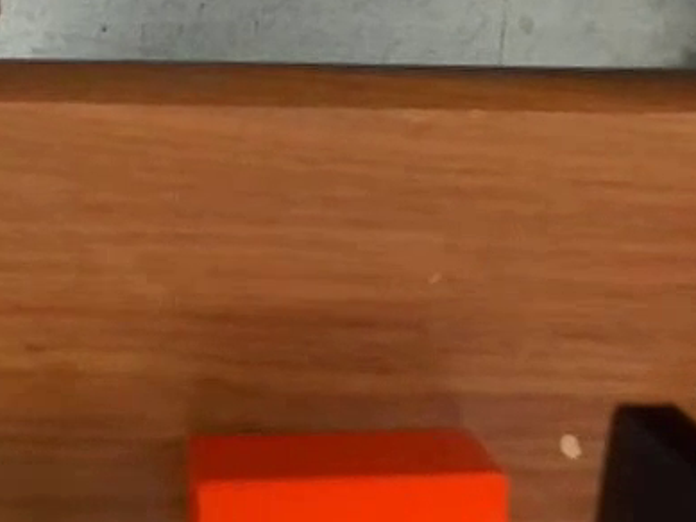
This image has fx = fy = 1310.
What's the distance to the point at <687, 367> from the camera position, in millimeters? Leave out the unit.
301
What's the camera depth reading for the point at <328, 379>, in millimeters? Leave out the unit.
286
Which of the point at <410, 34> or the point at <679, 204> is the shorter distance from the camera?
point at <679, 204>
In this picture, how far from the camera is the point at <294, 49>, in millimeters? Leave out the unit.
1038
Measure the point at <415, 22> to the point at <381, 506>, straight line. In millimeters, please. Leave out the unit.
823
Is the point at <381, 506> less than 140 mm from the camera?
No
